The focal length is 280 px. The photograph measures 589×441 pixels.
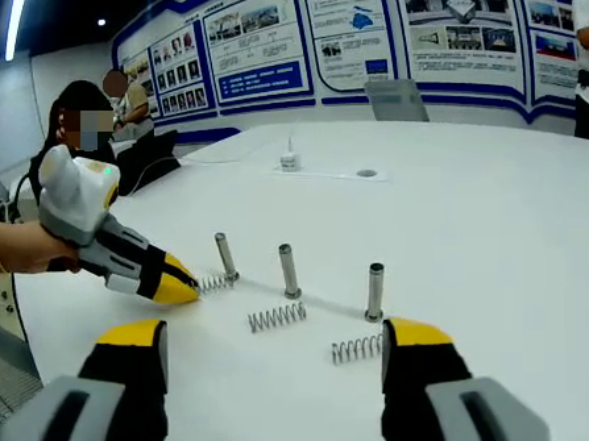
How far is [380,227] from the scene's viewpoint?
36.0 centimetres

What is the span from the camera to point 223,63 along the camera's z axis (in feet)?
8.24

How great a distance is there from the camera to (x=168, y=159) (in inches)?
30.56

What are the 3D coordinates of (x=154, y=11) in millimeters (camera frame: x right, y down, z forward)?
(-1811, -2715, 2509)

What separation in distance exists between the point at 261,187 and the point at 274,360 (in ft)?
1.27

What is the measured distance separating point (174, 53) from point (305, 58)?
71.69 inches

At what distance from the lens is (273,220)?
1.371 feet

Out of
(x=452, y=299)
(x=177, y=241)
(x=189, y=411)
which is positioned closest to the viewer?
(x=189, y=411)

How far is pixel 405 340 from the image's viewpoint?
79 millimetres

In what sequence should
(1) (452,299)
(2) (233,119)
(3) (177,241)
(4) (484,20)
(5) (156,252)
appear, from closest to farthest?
(1) (452,299) < (5) (156,252) < (3) (177,241) < (4) (484,20) < (2) (233,119)

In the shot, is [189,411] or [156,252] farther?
[156,252]

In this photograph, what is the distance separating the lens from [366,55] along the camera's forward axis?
1850mm

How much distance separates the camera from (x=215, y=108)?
2.89 m

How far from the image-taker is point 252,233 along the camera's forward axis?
1.288 ft

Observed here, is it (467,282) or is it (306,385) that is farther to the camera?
(467,282)

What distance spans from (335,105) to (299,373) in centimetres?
234.1

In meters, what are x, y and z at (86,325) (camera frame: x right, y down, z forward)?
(-0.234, 0.130, 0.236)

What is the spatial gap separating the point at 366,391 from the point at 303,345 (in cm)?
6.8

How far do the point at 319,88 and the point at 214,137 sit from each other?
59.94 inches

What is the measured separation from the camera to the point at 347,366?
7.52 inches

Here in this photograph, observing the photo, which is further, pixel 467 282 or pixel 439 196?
pixel 439 196

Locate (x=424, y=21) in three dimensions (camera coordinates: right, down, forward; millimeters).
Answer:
(995, -1412, 1473)

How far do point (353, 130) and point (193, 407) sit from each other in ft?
2.98
